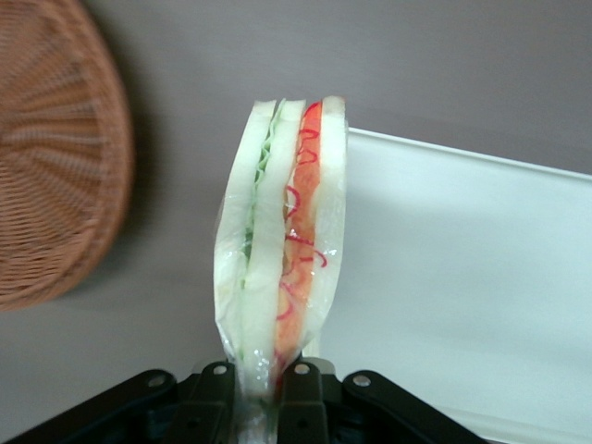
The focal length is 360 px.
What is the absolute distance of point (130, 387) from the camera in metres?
0.107

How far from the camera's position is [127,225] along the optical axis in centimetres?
32.8

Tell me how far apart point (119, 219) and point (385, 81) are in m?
0.231

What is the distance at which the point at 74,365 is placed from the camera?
0.375 metres

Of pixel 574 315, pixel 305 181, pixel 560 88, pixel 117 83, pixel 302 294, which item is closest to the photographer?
pixel 302 294

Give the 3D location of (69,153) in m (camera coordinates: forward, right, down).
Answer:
(0.300, -0.193, -0.062)

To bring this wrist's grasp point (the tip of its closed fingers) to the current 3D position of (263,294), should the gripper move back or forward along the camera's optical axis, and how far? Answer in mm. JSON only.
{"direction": "back", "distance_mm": 39}

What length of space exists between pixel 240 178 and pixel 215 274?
4.3 cm

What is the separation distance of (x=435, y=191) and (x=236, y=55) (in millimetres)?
197

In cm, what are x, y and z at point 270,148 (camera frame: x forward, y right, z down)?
(16.1, -1.3, -3.5)

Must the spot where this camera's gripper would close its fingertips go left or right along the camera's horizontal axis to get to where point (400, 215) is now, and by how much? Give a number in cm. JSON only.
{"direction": "right", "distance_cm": 10.0}

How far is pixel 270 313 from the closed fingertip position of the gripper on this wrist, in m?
0.047

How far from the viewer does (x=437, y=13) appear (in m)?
0.269

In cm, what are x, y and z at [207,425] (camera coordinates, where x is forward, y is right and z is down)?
(8.5, -2.2, 4.7)

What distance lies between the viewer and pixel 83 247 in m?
0.272

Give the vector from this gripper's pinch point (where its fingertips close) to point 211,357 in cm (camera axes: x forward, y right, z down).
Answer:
(19.7, -7.6, 7.9)

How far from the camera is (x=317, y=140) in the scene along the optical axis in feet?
0.528

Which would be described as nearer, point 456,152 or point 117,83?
point 117,83

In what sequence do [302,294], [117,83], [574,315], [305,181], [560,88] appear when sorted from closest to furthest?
[302,294] < [305,181] < [117,83] < [560,88] < [574,315]

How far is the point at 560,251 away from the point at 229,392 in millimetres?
319

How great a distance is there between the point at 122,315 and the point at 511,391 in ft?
1.275

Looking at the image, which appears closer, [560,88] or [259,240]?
[259,240]

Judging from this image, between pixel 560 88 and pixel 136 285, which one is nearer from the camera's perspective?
pixel 560 88

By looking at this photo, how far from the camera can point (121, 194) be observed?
26.0 centimetres

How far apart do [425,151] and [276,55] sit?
0.143 metres

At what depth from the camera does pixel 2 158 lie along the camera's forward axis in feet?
1.006

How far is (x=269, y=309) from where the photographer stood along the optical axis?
123 mm
